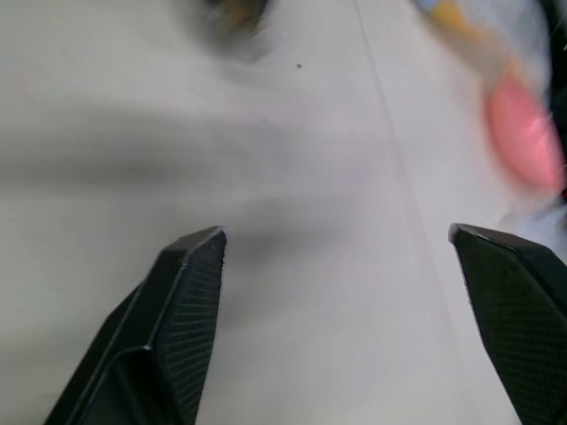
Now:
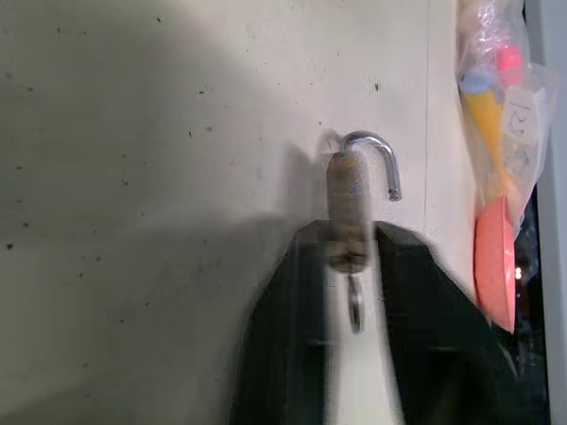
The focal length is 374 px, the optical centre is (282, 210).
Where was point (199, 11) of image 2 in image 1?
[134, 78]
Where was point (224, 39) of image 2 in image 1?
[153, 85]
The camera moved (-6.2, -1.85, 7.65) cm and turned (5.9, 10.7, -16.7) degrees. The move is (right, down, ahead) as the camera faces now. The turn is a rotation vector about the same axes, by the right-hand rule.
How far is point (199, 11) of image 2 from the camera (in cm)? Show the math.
In image 1: (134, 78)
Lens distortion: small
Without the rotation = (134, 78) rotated by (-5.9, -10.7, 16.7) degrees = (97, 62)
Disparity in x = 97 − 199 = -102 px
Pixels from centre = 97 − 282 = -185 px
Depth = (focal length × move right − pixels from centre × move ahead) ÷ disparity = (374 × (-6.2) − (-185) × 7.65) ÷ (-102) = (-2318.8 − (-1415.25)) ÷ (-102) = -903.55 ÷ (-102) = 8.9 cm
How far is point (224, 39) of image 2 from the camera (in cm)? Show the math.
In image 1: (153, 85)
Lens distortion: small
Without the rotation = (153, 85) rotated by (-5.9, -10.7, 16.7) degrees = (115, 75)
Disparity in x = 115 − 224 = -109 px
Pixels from centre = 115 − 282 = -167 px
Depth = (focal length × move right − pixels from centre × move ahead) ÷ disparity = (374 × (-6.2) − (-167) × 7.65) ÷ (-109) = (-2318.8 − (-1277.55)) ÷ (-109) = -1041.25 ÷ (-109) = 9.6 cm
